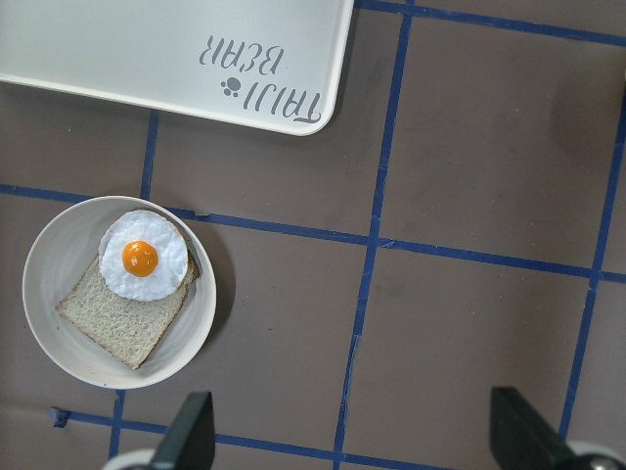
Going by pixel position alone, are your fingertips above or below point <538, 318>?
In the picture, the fingertips are below point <538, 318>.
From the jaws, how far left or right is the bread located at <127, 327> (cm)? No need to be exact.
Probably 21 centimetres to the left.
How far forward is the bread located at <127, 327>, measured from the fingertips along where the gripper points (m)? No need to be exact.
About 0.31 metres.
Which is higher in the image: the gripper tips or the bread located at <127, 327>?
The bread located at <127, 327> is higher in the image.
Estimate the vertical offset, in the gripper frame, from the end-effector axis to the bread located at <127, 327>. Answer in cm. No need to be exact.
Move 7 centimetres down.
